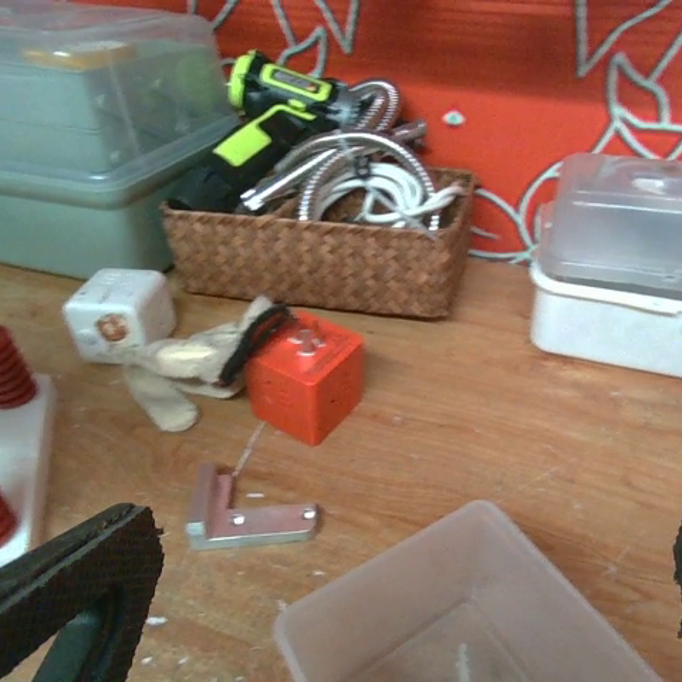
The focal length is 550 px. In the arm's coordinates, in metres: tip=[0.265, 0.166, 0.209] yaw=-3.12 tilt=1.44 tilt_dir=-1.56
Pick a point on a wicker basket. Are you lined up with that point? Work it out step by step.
Wicker basket: at (320, 263)
Going straight down, the gripper lands: below the picture
Error right in the picture ≈ -0.080 m
Error up in the picture ≈ 0.361 m
Picture right, in the arm's axes = (cos(yaw), sin(yaw)) = (cos(-3.12), sin(-3.12)) = (-1.000, -0.022)
Picture up, in the arm's axes = (-sin(yaw), cos(yaw)) = (0.022, -1.000)
Move = error right × picture right + error up × picture up = -0.080 × (-1.000, -0.022) + 0.361 × (0.022, -1.000) = (0.088, -0.359) m
Goal = tip + move = (0.265, 0.166) + (0.088, -0.359) = (0.353, -0.193) m
Distance to move = √(0.088² + (-0.359)²) = 0.370 m
Lined up (within 0.02 m)? 0.370 ≥ 0.02, so no
